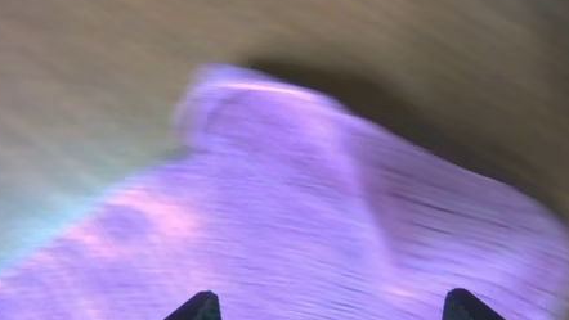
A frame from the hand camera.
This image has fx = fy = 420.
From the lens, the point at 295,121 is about 20 centimeters away.
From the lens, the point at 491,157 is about 19 centimeters away.
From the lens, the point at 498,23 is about 19 centimeters away.
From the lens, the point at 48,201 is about 21 centimeters away.
